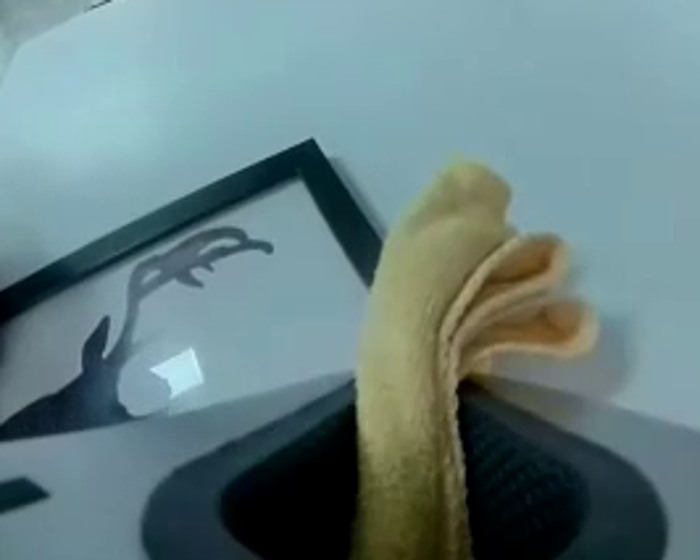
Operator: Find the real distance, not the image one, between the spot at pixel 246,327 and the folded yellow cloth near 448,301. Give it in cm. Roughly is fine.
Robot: about 9 cm
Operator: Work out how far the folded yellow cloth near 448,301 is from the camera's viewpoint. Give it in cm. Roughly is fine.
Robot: about 10 cm
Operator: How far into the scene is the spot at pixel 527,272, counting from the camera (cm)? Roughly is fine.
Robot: about 11 cm
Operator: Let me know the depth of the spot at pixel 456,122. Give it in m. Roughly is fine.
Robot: about 0.19 m
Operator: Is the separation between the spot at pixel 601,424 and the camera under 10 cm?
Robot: no
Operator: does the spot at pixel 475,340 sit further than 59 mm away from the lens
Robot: yes
